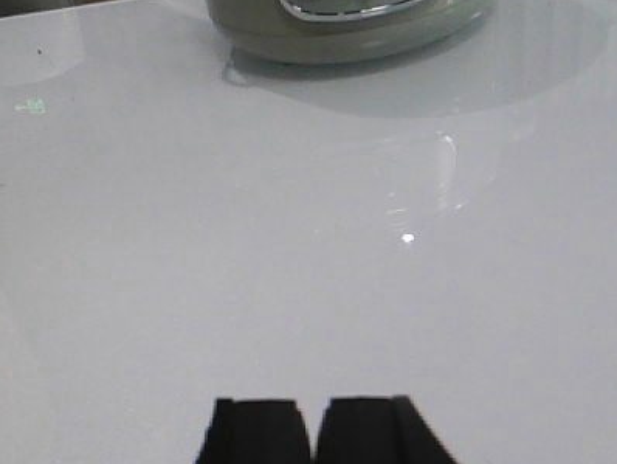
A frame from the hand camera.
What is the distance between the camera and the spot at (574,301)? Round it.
About 34 centimetres.
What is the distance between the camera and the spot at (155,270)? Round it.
About 41 centimetres.
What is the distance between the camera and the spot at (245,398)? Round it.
About 32 centimetres.
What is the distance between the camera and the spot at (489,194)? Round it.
About 41 centimetres.
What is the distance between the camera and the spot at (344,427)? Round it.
About 11 centimetres.
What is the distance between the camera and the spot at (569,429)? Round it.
About 28 centimetres.
